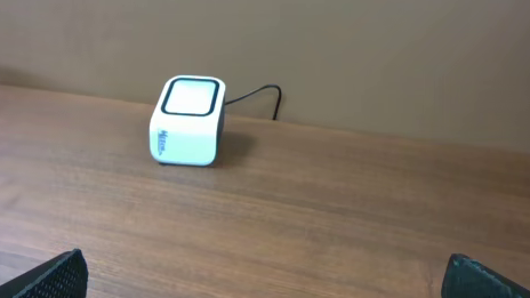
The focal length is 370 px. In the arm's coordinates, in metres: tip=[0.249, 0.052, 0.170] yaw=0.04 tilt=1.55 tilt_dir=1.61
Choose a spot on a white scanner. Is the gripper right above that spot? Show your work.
White scanner: at (186, 120)
Spot straight below the gripper: below the image
Error right in the image: about -0.099 m
Error up in the image: about 0.374 m
Image right, in the arm's axes = (cos(yaw), sin(yaw)) = (cos(0.04), sin(0.04)) = (0.999, 0.040)
Image up, in the arm's axes = (-sin(yaw), cos(yaw)) = (-0.040, 0.999)
Move = error right * image right + error up * image up = -0.099 * (0.999, 0.040) + 0.374 * (-0.040, 0.999) = (-0.114, 0.370) m
Target = tip + move = (0.249, 0.052) + (-0.114, 0.370) = (0.135, 0.422) m
Length of the move = sqrt((-0.114)^2 + 0.370^2) = 0.387 m
Lined up (within 0.02 m)? 0.387 >= 0.02, so no
